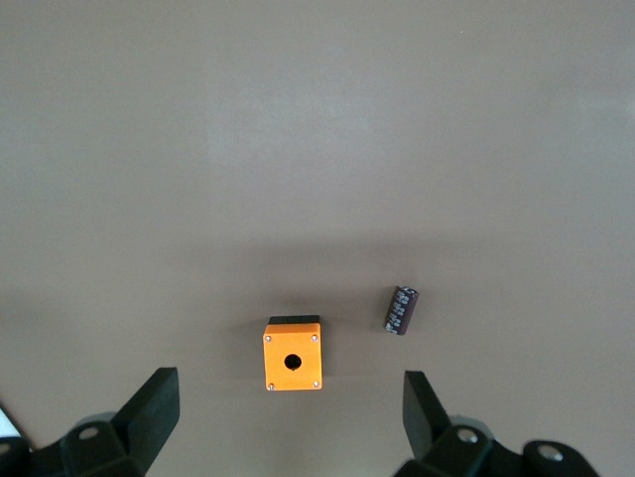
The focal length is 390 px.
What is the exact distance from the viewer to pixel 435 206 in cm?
51.4

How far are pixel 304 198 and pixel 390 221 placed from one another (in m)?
0.120

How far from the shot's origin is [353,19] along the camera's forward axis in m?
0.476

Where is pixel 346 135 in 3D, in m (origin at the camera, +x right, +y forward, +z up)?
(0.035, 0.499, 0.136)

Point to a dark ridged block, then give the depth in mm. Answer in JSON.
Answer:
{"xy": [402, 311], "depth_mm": 511}

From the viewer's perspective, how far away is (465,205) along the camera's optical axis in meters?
0.514

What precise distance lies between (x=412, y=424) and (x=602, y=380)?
583 millimetres

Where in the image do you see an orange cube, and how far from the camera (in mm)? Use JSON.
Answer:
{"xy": [290, 356], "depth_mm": 494}

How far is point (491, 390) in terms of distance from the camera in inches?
21.96

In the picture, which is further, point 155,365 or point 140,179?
point 155,365

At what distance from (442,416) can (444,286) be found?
0.439 m

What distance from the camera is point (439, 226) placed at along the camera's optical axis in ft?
1.701

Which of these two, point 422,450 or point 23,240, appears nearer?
point 422,450

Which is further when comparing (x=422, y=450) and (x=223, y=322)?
(x=223, y=322)

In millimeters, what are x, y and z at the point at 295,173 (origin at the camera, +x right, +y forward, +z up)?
(-33, 508, 88)

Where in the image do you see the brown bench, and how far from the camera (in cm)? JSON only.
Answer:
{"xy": [317, 139], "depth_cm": 50.0}

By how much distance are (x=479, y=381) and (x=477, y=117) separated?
370mm

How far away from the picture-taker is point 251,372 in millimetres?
554

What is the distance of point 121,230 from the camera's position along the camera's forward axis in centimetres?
52.0

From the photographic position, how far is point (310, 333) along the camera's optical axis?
1.577 ft
